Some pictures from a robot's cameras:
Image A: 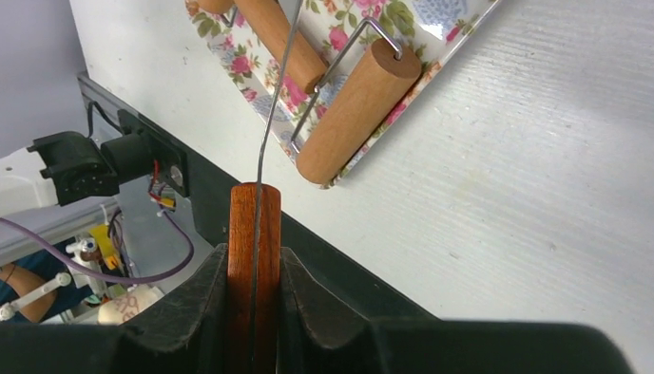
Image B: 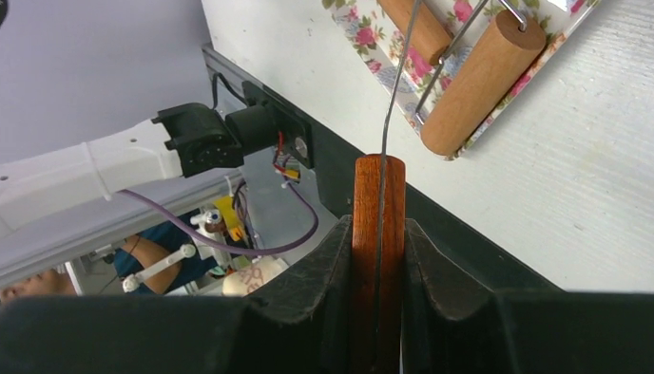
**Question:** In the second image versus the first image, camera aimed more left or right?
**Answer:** left

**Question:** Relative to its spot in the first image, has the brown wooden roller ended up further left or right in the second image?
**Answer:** right

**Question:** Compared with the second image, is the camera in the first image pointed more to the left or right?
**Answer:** right

